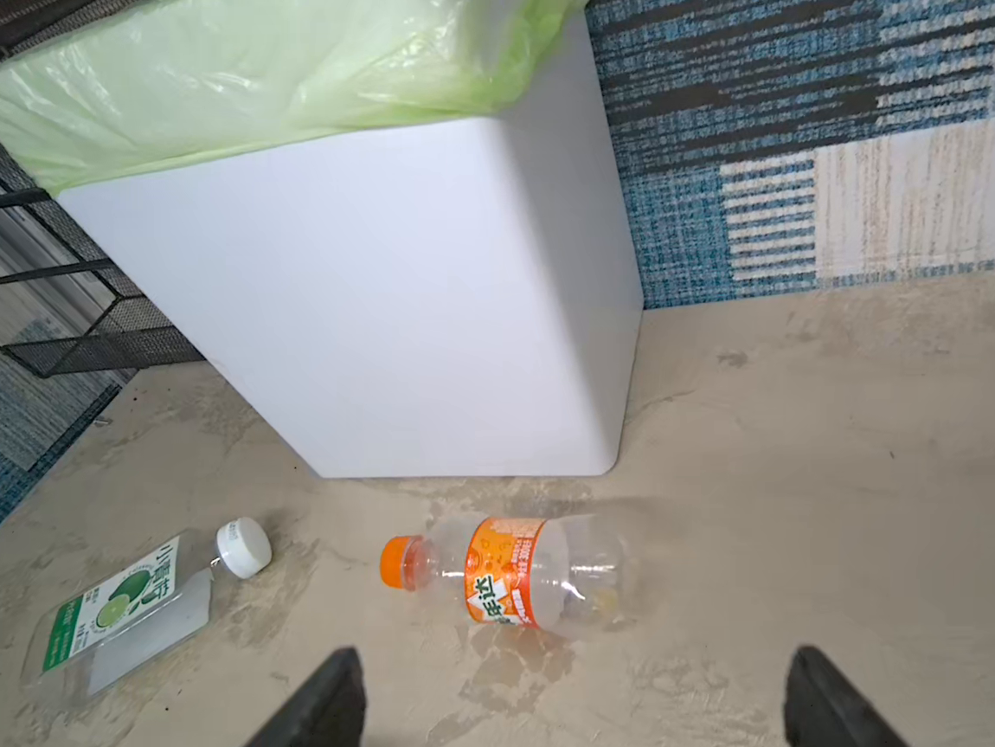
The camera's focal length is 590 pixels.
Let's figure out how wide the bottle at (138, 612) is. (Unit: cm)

6.4

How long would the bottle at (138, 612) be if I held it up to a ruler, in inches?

8.5

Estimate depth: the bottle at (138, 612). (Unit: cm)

40.0

